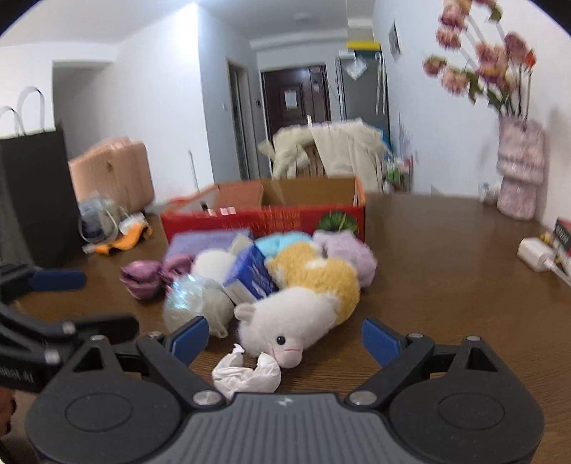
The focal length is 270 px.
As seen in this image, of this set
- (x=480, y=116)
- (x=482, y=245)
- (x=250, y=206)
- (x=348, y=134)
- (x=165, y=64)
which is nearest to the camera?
(x=482, y=245)

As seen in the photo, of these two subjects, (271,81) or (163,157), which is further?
(271,81)

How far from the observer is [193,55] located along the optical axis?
215.3 cm

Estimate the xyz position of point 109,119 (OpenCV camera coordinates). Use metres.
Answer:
(-2.423, -1.898, 2.645)

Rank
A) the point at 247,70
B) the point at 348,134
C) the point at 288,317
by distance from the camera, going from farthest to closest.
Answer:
1. the point at 247,70
2. the point at 348,134
3. the point at 288,317

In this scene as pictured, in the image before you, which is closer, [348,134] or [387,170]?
[348,134]

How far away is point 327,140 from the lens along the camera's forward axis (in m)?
1.107

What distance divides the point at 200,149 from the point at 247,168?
132.2 cm

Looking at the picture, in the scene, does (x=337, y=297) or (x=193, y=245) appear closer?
(x=337, y=297)

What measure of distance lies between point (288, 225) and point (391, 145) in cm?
278.4

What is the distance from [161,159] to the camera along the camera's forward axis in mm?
2821

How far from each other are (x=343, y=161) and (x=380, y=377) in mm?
1162

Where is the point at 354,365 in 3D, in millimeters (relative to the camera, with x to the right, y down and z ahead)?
(55, 88, 201)

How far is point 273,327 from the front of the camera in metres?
0.201

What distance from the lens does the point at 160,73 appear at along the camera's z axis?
2.287 metres

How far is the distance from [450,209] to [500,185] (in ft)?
0.706

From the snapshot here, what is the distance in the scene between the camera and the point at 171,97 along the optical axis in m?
2.425

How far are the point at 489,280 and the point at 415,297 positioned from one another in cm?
12.2

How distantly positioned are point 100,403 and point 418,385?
7.7cm

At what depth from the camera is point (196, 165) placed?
9.169 feet

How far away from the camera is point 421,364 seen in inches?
2.78

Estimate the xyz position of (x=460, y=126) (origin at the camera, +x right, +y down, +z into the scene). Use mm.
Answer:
(746, -567, 861)

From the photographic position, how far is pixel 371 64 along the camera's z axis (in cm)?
226.2
